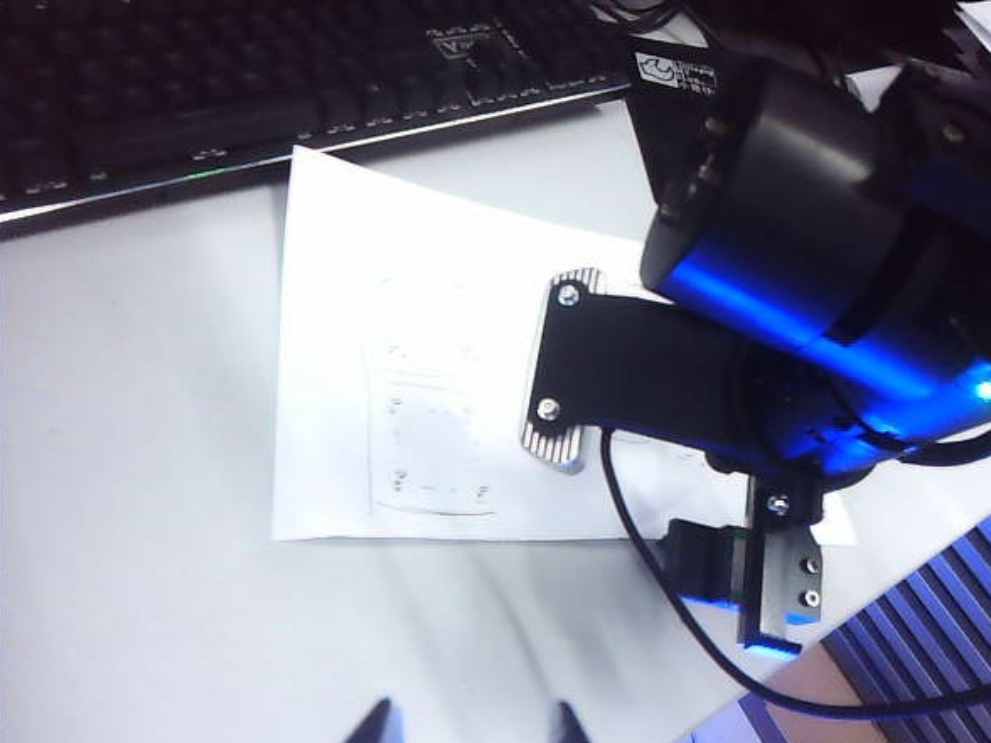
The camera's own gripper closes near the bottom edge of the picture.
In this wrist-cam shot, is the sheet at x=401, y=354 on the left or the right side of the fingers?
=> left
In this wrist-cam shot, is the keyboard at x=250, y=86 on the left or the right side of the fingers?
=> left
camera view, up or down, to get the fingers pointed at the keyboard at x=250, y=86
=> up
